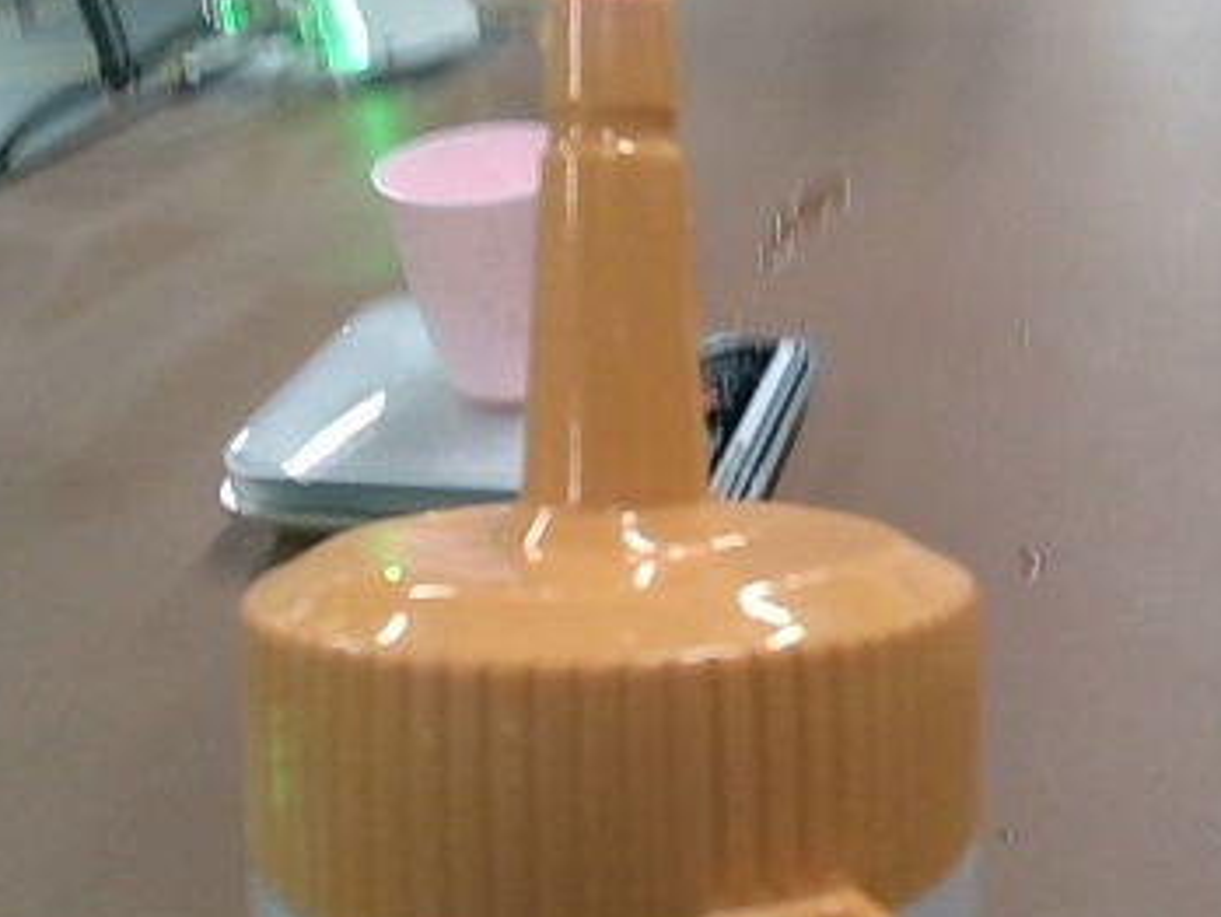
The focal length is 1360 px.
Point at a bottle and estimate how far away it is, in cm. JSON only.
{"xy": [613, 726], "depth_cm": 7.2}
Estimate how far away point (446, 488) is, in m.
0.461
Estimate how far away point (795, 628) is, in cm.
7.8
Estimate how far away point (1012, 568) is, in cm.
45.4
